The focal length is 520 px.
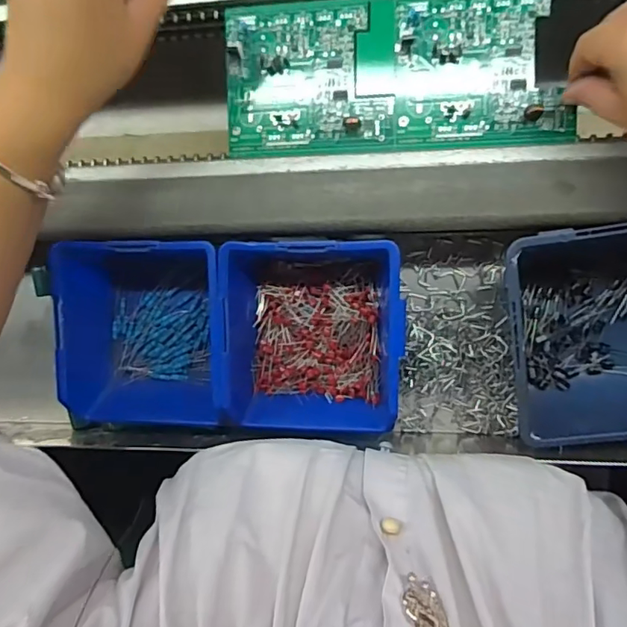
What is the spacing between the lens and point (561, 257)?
36.0cm

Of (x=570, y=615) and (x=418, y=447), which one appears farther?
(x=418, y=447)

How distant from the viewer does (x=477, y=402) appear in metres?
0.392

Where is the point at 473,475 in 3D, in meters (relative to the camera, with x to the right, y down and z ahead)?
(0.092, 0.093, 0.300)

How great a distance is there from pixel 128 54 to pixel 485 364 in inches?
11.94

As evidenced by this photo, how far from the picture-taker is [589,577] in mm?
239

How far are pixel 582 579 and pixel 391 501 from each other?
9.7cm

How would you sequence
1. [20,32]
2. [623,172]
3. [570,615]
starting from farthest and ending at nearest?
[623,172] → [20,32] → [570,615]

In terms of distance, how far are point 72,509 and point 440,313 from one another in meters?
0.271

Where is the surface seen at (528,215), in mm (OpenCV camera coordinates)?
(131, -60, 319)

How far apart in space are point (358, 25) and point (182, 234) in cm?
17.6

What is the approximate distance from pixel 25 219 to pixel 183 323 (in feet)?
0.460

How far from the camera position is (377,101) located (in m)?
0.337

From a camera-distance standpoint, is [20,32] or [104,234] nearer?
[20,32]

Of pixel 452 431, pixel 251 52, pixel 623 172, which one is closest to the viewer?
pixel 623 172

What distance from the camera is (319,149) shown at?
1.124 ft

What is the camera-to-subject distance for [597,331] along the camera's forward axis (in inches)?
14.57

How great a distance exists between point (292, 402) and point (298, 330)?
54 mm

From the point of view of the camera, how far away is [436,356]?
388mm

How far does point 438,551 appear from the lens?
263 mm

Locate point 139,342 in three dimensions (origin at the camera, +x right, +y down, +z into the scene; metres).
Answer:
(-0.141, 0.023, 0.422)

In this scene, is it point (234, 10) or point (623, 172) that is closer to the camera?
point (623, 172)

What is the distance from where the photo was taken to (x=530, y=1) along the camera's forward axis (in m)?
0.319
